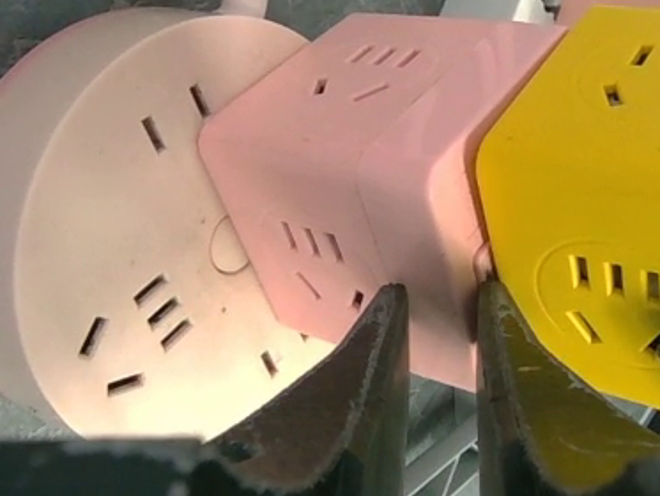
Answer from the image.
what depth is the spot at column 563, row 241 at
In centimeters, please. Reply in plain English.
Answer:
About 12.6 cm from the camera.
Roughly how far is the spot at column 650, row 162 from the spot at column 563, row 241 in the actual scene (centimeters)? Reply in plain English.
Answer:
roughly 2.1 cm
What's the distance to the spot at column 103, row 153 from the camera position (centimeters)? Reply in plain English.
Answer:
15.4 cm from the camera.
